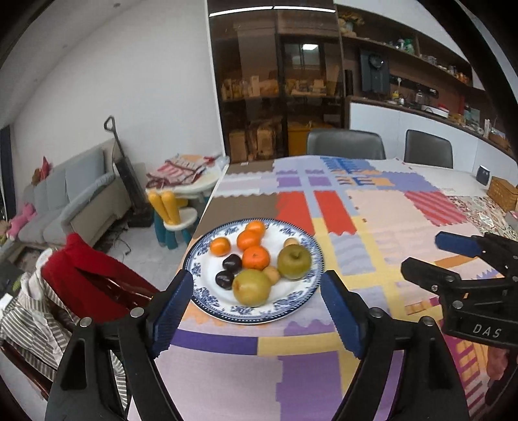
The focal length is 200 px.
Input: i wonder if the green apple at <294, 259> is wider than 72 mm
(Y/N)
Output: N.
